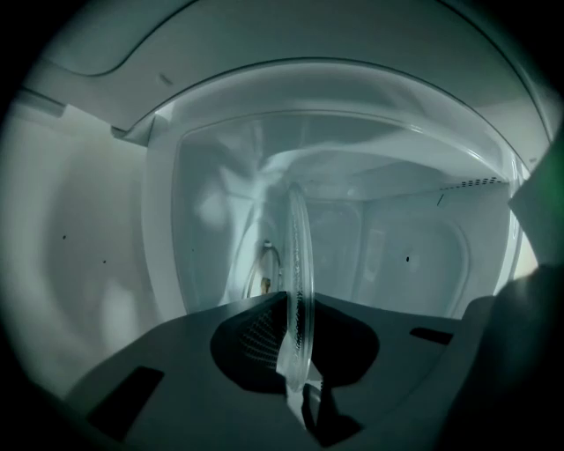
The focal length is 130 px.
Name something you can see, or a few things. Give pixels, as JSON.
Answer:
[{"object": "clear glass turntable plate", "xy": [297, 256]}]

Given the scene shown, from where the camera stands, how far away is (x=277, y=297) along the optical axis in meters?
0.092

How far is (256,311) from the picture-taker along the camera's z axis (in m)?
0.068
